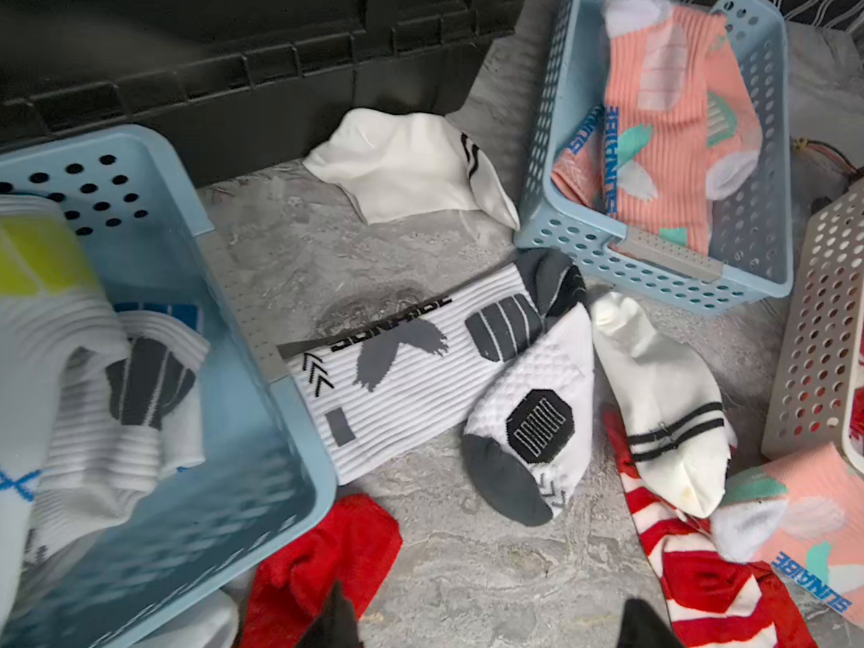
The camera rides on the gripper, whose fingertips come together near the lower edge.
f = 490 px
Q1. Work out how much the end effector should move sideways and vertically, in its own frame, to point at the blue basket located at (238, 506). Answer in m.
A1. Left: 0.147 meters, down: 0.112 meters

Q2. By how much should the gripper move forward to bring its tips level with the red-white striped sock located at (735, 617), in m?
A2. 0.170 meters

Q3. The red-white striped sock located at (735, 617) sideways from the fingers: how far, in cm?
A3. Right: 17.6 centimeters

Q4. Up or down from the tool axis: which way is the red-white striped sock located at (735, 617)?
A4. Down

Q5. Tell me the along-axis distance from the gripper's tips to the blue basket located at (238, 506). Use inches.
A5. 6.0 inches

